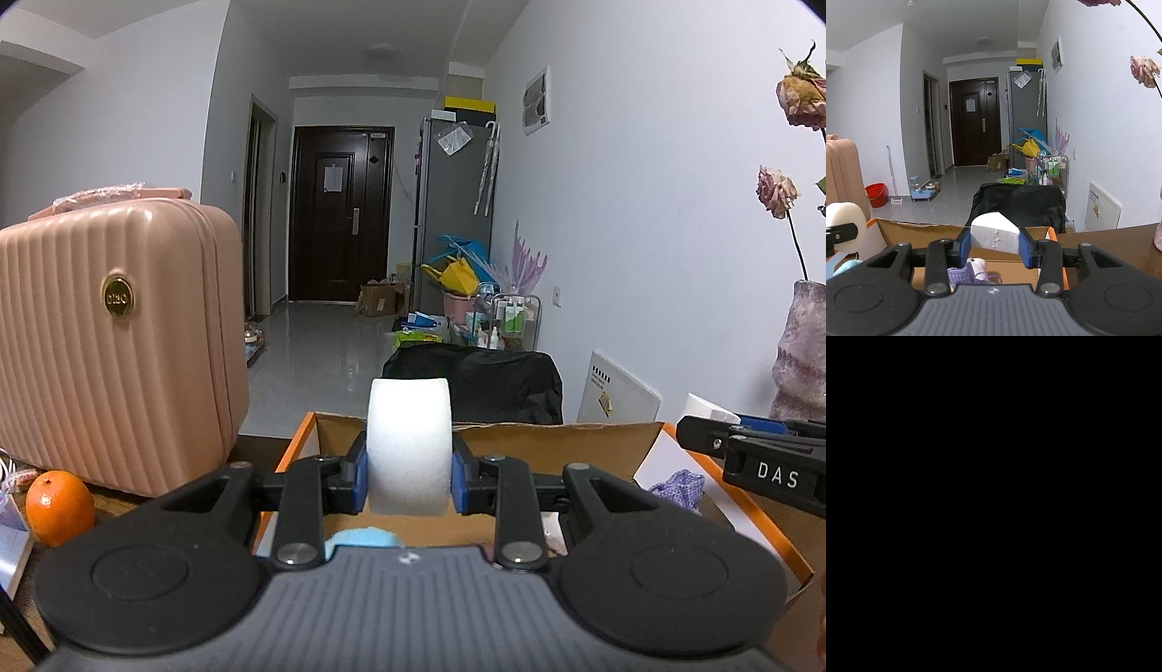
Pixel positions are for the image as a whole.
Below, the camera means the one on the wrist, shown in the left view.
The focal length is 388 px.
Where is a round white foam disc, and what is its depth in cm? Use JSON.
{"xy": [407, 444], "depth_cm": 12.6}
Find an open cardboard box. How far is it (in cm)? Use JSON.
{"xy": [558, 439], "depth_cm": 30.5}
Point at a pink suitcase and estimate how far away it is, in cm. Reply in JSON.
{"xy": [113, 351], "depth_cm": 20.1}
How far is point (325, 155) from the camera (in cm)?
403.6
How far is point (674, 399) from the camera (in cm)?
84.6
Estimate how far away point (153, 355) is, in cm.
20.6
